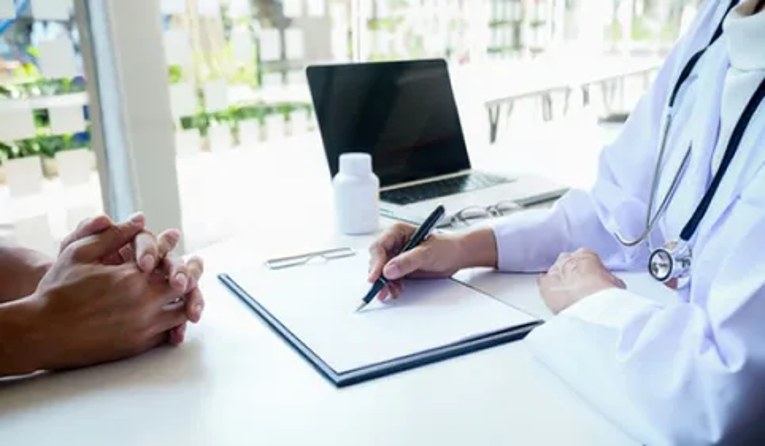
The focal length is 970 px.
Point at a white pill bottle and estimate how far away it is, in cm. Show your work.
Pixel: (356, 194)
Edge pixels: (354, 153), (359, 234)
Apparent size = √((359 - 354)² + (234 - 153)²) = 81 px
Actual size ≈ 9.9 cm
Distance from the camera = focal length · actual size / apparent size = 970 · 9.9 / 81 = 118.6 cm
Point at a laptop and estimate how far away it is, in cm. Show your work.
Pixel: (411, 138)
Edge pixels: (307, 69), (526, 205)
Apparent size = √((526 - 307)² + (205 - 69)²) = 258 px
Actual size ≈ 37.1 cm
Distance from the camera = focal length · actual size / apparent size = 970 · 37.1 / 258 = 139.5 cm
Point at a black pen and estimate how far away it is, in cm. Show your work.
Pixel: (408, 246)
Edge pixels: (357, 310), (443, 207)
Apparent size = √((443 - 357)² + (310 - 207)²) = 134 px
Actual size ≈ 14.2 cm
Distance from the camera = focal length · actual size / apparent size = 970 · 14.2 / 134 = 102.8 cm
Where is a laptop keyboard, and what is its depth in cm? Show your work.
Pixel: (442, 188)
Edge pixels: (383, 199), (510, 180)
Apparent size = √((510 - 383)² + (199 - 180)²) = 128 px
Actual size ≈ 18.3 cm
Distance from the camera = focal length · actual size / apparent size = 970 · 18.3 / 128 = 138.7 cm
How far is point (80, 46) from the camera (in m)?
1.458
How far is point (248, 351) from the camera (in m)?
0.885
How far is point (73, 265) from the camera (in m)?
0.887
